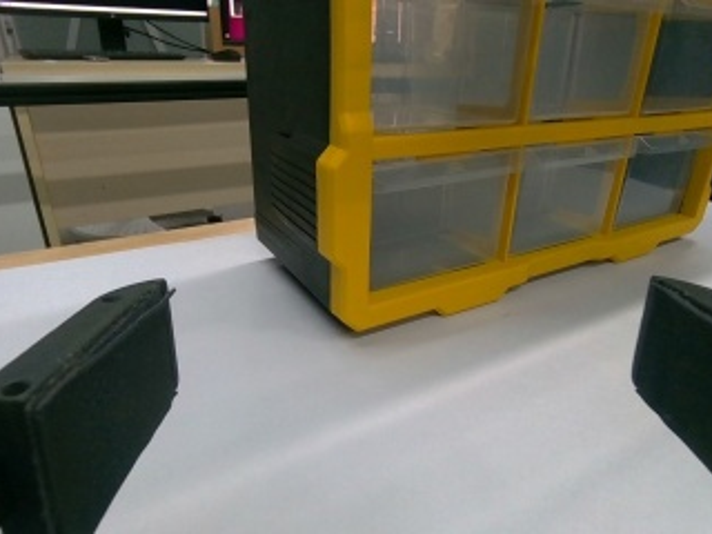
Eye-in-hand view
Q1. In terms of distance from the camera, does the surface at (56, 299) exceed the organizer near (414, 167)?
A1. Yes.

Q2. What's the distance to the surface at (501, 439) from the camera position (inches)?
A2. Roughly 8.7 in.

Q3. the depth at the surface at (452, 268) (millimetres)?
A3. Roughly 329 mm.

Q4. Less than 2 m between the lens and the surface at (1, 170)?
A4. Yes.

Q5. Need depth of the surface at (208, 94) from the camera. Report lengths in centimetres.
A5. Roughly 104.3 cm.

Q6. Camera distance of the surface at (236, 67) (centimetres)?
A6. Roughly 138.4 cm.

